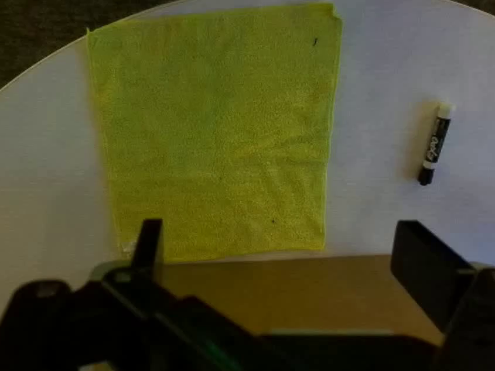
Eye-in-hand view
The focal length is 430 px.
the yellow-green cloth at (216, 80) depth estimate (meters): 0.561
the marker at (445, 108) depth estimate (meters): 0.584
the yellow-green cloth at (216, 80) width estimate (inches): 12.5
